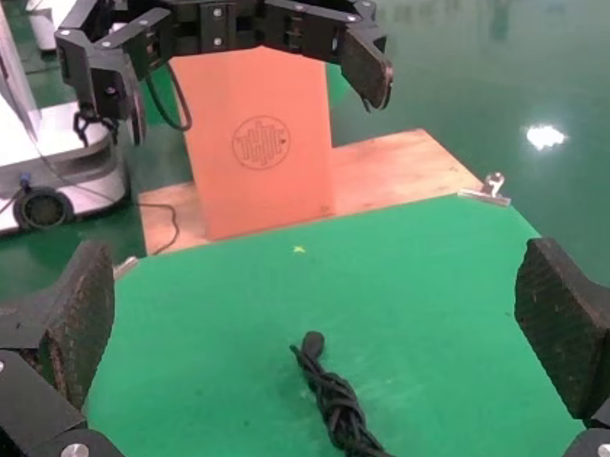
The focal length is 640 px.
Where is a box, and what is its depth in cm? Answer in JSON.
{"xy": [254, 90], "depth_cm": 146.7}
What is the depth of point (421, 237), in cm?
79.2
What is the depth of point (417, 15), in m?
2.743
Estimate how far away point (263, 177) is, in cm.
160.3
